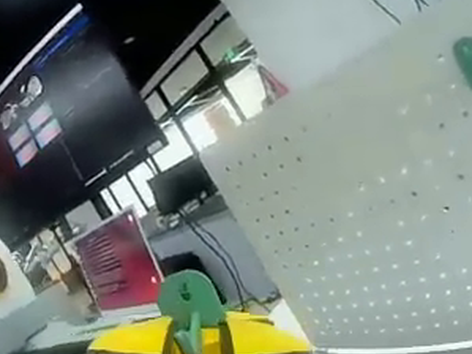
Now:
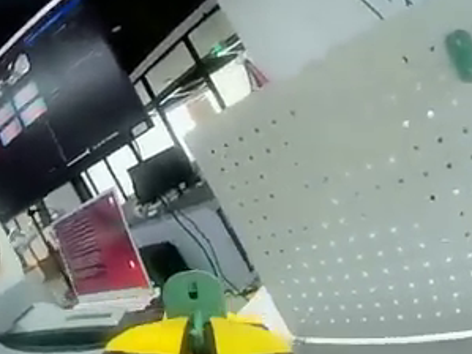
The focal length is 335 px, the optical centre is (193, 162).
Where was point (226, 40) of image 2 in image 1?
[238, 46]
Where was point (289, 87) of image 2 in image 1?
[301, 102]
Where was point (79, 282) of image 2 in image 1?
[102, 297]
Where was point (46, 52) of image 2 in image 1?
[58, 73]
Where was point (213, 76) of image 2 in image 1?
[228, 83]
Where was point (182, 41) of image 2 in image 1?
[194, 50]
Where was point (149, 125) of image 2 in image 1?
[163, 143]
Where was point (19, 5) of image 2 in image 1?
[29, 19]
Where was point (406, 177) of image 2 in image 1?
[419, 189]
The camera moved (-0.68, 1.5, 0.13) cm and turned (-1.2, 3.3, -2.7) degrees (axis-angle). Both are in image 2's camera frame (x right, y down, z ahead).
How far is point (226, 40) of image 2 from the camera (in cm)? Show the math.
In image 1: (238, 46)
Lens distortion: too large to triangulate
Depth ~ 379.2 cm
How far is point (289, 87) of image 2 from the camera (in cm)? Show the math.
In image 1: (301, 102)
Lens distortion: too large to triangulate
Depth ~ 32.3 cm
